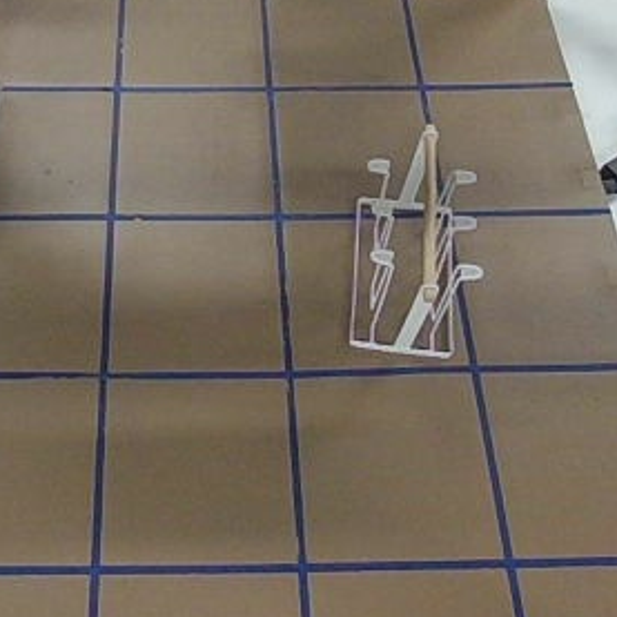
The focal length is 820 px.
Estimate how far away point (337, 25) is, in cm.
136.5
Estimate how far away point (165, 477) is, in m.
0.996
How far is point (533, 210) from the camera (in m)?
1.181
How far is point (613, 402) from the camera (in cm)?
103.5
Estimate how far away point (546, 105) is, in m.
1.273
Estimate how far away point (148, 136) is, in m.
1.252
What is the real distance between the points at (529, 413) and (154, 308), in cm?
49.6
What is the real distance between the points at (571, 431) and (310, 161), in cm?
50.5
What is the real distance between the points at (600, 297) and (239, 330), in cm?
49.0
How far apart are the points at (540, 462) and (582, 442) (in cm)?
6.1
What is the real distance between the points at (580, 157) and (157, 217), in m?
0.638
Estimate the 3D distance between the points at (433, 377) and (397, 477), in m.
0.142
